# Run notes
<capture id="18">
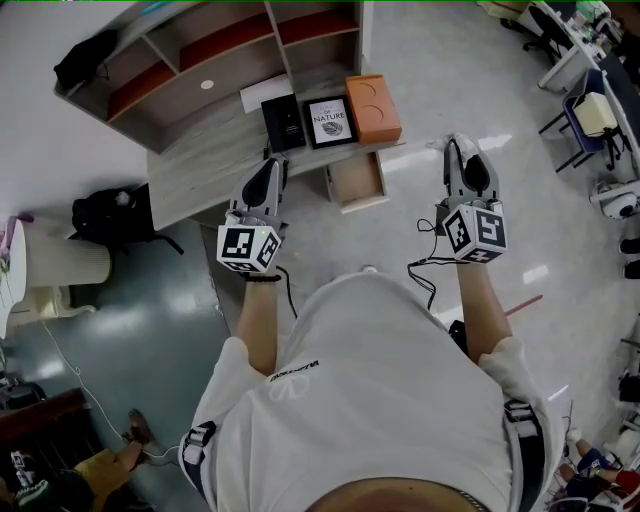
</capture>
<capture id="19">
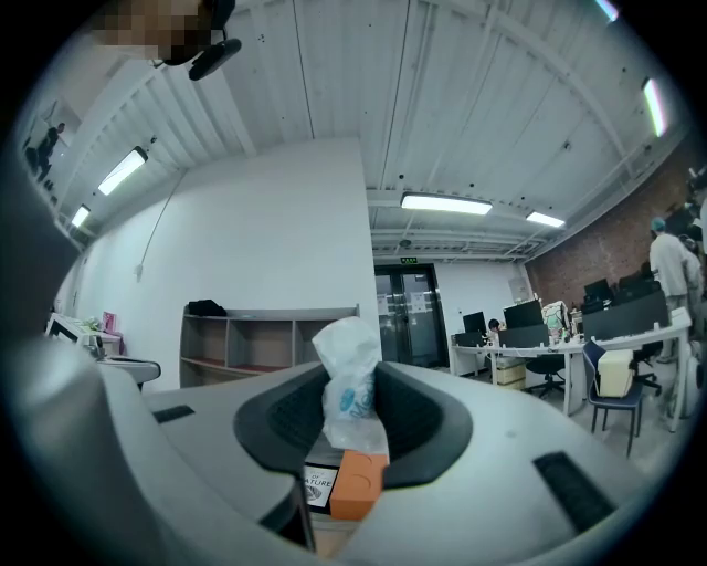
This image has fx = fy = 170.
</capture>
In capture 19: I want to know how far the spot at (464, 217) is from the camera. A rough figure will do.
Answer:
245 cm
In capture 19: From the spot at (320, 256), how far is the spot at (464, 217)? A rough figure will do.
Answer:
272 cm
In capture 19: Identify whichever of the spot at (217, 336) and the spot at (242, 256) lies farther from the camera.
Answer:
the spot at (242, 256)
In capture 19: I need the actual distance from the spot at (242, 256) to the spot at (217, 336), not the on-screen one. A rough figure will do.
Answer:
47 cm
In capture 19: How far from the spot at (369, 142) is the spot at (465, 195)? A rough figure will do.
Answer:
159 cm
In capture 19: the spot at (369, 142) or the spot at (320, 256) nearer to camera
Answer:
the spot at (320, 256)
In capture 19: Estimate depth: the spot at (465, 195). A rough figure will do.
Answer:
202 cm
